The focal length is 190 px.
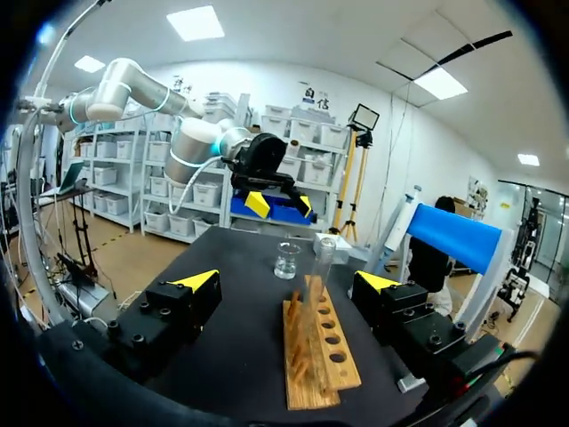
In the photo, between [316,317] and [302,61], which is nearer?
[316,317]

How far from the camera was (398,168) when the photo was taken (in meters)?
2.449

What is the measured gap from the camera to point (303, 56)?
1865mm

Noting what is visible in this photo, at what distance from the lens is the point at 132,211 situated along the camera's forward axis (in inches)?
72.48

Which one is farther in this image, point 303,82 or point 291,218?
point 303,82

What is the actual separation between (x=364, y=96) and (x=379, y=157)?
36.66 inches

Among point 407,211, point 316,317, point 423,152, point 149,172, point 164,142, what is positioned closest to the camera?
point 316,317

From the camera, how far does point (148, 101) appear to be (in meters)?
0.418

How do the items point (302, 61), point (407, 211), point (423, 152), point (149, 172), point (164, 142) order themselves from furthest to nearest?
point (423, 152)
point (149, 172)
point (302, 61)
point (164, 142)
point (407, 211)

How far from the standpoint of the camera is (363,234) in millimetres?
2584

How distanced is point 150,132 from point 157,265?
157.4 centimetres

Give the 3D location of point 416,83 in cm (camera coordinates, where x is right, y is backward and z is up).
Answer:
(172.5, -164.3, 167.7)

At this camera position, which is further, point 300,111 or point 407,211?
point 300,111

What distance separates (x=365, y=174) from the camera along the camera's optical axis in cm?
242.8

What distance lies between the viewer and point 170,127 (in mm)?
1713

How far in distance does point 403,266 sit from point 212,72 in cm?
303.6

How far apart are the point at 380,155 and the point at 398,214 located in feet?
8.061

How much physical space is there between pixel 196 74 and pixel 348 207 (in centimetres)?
299.3

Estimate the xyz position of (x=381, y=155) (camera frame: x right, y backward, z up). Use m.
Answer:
(1.349, -2.387, 0.761)

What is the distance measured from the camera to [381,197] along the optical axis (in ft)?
8.193

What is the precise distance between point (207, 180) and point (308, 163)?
127.8cm

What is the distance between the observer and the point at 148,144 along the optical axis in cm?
175.0

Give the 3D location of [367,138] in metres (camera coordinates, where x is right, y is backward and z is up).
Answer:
(0.877, -1.838, 0.769)
